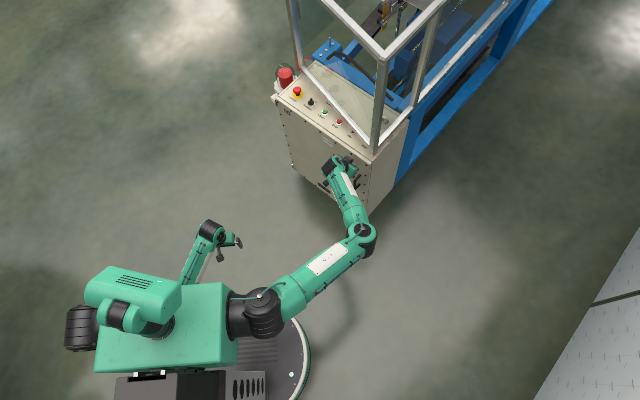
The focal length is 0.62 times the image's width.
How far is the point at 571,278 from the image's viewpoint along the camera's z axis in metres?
2.239

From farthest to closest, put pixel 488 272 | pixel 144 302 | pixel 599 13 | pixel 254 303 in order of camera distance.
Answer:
1. pixel 599 13
2. pixel 488 272
3. pixel 254 303
4. pixel 144 302

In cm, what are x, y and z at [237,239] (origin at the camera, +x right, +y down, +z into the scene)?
(-33.1, 15.8, 161.4)

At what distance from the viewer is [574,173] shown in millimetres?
2483

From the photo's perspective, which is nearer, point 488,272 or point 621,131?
point 488,272

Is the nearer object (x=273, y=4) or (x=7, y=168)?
(x=7, y=168)

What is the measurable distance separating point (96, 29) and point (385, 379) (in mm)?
3321

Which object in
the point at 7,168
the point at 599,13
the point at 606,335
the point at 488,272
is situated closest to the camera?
the point at 606,335

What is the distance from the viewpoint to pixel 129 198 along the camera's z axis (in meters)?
2.601

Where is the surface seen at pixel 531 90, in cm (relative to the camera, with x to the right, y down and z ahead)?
(143.9, -74.5, 273.9)

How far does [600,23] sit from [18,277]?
4273 millimetres

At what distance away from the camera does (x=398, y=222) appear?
95.57 inches

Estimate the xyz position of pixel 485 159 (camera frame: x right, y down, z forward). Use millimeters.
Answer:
(1051, -257, 2557)

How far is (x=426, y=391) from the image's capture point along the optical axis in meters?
2.063

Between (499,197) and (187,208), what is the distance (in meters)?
1.935

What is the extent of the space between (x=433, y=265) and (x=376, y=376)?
0.685 metres

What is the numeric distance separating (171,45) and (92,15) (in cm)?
79.6

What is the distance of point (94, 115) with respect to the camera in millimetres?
2879

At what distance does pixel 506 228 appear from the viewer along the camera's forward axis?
93.42 inches

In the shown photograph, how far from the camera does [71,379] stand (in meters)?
2.189

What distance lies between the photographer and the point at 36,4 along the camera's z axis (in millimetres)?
3368

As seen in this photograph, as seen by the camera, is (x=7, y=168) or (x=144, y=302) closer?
(x=144, y=302)

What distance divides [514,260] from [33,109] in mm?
3412
